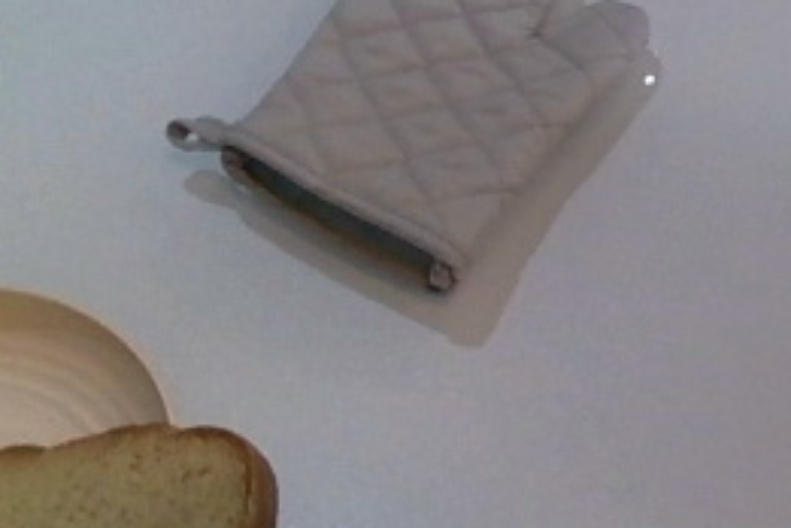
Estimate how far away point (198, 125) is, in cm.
59.6
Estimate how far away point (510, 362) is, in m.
0.525
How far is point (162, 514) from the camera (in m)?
0.406
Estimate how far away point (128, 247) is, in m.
0.572
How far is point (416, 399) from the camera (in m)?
0.522
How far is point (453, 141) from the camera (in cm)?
57.0
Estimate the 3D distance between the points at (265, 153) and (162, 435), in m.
0.189
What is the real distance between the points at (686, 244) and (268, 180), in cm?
20.9
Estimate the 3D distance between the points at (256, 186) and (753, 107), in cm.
28.3
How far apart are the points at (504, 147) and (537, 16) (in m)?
0.119
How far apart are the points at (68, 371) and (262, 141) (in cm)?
14.2
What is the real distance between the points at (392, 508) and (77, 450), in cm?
12.4
